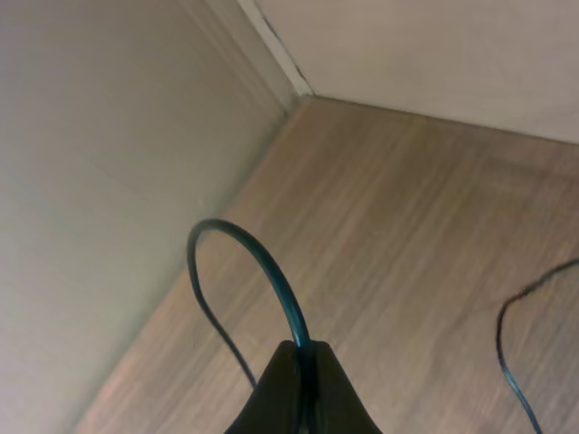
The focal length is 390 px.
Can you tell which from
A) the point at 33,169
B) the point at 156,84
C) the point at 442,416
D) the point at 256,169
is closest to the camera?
the point at 442,416

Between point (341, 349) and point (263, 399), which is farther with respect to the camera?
point (341, 349)

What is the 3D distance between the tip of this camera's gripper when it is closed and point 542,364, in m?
0.28

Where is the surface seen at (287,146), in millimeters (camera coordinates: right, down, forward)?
(-2, -97, 539)

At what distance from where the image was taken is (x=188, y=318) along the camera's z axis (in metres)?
0.48

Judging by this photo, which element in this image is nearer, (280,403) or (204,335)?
(280,403)

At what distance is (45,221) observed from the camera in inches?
16.36

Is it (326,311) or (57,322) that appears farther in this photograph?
(57,322)

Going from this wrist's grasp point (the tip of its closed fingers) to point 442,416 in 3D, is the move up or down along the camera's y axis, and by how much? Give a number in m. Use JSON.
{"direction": "down", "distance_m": 0.123}

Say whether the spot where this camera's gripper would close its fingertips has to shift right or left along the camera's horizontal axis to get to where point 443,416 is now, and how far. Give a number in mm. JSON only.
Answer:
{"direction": "right", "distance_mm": 117}

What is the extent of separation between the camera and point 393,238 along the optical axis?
1.295 feet

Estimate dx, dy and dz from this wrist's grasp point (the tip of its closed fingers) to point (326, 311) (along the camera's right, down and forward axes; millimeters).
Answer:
(34, 61, 300)

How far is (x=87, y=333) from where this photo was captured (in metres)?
0.49

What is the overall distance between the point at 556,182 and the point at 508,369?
0.17 meters

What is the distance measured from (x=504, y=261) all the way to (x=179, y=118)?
1.273 ft

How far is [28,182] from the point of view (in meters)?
0.39

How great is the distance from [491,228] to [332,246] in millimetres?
160

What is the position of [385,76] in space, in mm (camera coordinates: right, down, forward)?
(106, -155, 426)

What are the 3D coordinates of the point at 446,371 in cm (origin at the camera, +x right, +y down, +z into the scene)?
(12.9, 12.7, 31.4)

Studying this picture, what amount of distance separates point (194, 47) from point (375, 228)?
299mm

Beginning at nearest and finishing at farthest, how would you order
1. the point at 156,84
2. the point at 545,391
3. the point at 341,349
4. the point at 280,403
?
the point at 280,403 < the point at 545,391 < the point at 341,349 < the point at 156,84

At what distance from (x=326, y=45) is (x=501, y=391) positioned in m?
0.38

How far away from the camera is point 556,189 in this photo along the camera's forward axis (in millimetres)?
335

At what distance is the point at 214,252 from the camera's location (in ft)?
1.69

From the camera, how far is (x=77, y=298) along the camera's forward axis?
468 mm

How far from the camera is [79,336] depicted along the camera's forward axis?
1.591 ft
